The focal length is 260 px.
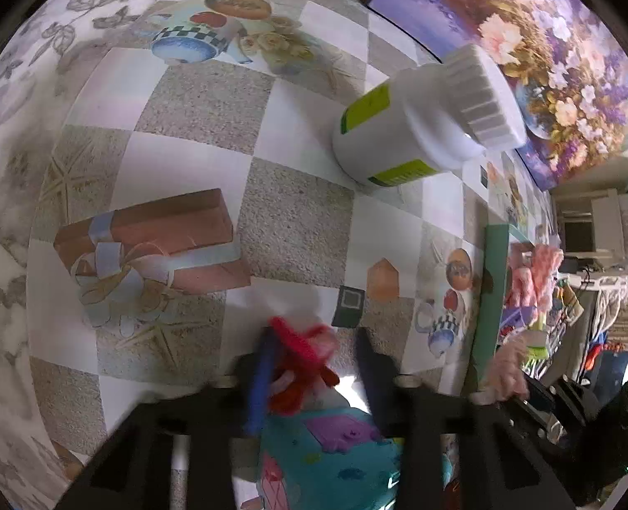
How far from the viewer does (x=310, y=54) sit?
5.51 inches

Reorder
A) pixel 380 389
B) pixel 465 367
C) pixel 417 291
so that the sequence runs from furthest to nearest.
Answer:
pixel 465 367, pixel 417 291, pixel 380 389

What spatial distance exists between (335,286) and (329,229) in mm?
32

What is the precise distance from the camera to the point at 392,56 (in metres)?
0.181

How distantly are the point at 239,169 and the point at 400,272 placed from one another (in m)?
0.123

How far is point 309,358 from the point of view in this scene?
0.110 metres

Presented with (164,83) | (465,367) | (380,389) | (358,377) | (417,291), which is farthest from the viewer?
(465,367)

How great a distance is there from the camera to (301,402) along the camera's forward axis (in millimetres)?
106

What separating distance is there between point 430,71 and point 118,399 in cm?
21.0

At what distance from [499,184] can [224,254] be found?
1.133 feet

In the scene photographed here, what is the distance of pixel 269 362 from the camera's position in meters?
0.093

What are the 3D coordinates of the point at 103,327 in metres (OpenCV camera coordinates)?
(-0.099, 0.032, 0.085)

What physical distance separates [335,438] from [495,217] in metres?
0.300

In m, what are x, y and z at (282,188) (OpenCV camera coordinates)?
(-0.017, -0.035, 0.130)

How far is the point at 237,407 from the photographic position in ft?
0.227

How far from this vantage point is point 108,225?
8.9cm

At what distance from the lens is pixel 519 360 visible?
0.363 feet

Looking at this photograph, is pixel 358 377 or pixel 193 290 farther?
pixel 358 377

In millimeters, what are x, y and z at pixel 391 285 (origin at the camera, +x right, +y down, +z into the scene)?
(52, 20, 165)

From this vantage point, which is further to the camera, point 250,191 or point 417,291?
point 417,291

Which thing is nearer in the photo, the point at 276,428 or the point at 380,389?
the point at 380,389

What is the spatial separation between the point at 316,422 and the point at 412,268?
4.81 inches

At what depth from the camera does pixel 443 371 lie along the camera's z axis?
0.658 ft
